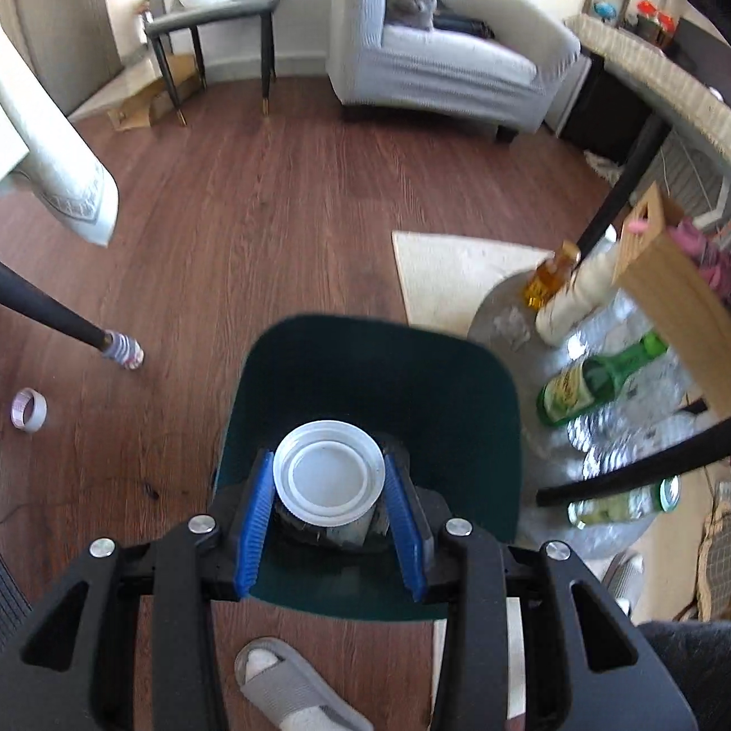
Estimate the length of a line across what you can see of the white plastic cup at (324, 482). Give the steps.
Real size: about 4.1 cm
Endpoints: (309, 525), (346, 422)
Size in the image = sqrt((346 - 309)^2 + (525 - 422)^2) = 109 px
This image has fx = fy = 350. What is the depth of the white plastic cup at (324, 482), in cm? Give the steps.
Depth = focal length * real size / size in the image = 350 * 4.1 / 109 = 13.2 cm
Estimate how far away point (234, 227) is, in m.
0.685
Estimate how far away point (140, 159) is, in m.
0.818
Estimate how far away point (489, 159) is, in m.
0.852
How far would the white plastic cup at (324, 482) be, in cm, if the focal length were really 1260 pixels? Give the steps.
Depth = focal length * real size / size in the image = 1260 * 4.1 / 109 = 47.4 cm
